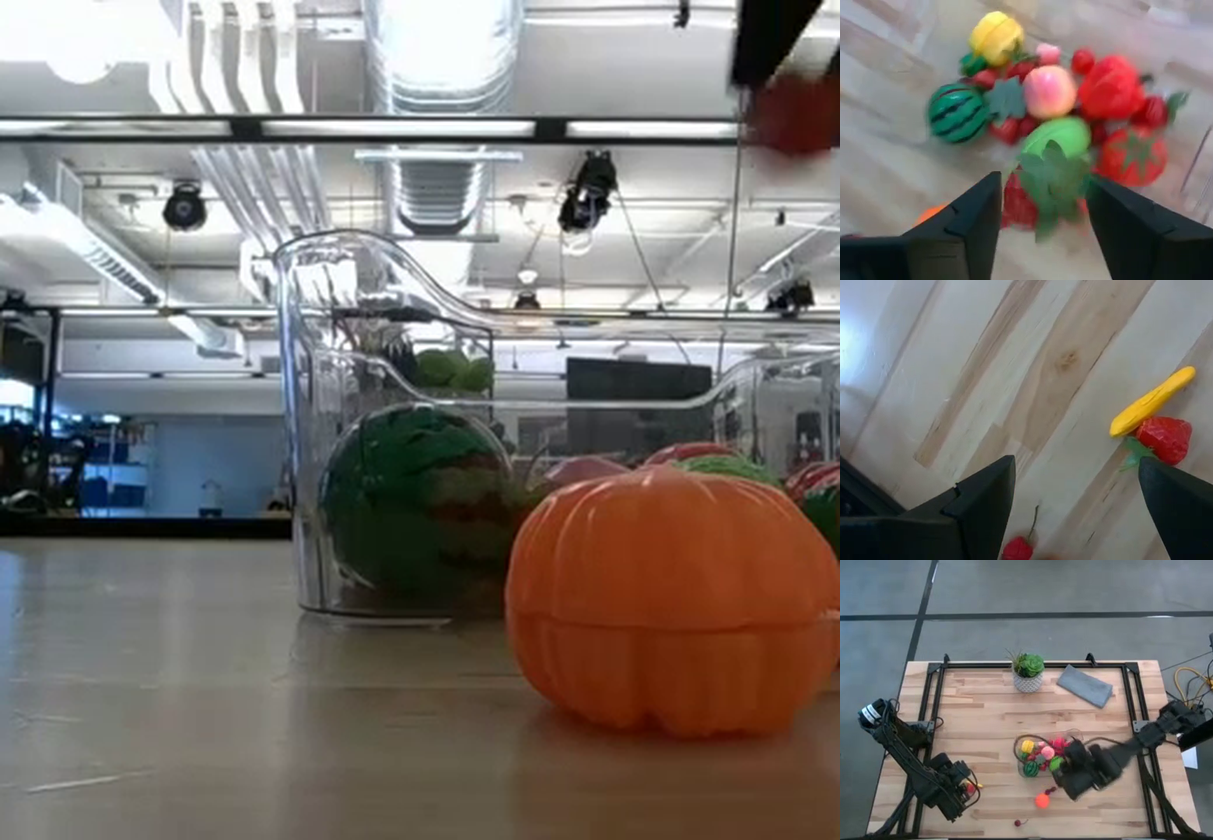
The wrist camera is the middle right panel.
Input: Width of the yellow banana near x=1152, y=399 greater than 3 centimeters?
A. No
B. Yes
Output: A. No
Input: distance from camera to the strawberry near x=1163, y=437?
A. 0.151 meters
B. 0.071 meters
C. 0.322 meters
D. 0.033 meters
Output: A. 0.151 meters
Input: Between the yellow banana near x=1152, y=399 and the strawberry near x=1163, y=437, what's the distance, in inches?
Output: 1.0 inches
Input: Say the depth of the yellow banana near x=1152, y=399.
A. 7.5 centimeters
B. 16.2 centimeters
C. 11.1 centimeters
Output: B. 16.2 centimeters
